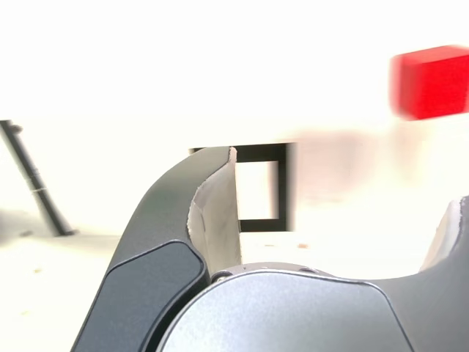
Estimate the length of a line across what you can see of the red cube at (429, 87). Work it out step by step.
Real size ≈ 5.2 cm
Endpoints: (429, 48), (429, 118)
Size in pixels = 118 − 48 = 70 px
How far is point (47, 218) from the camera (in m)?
0.338
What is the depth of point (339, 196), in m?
0.289
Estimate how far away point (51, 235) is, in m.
0.352
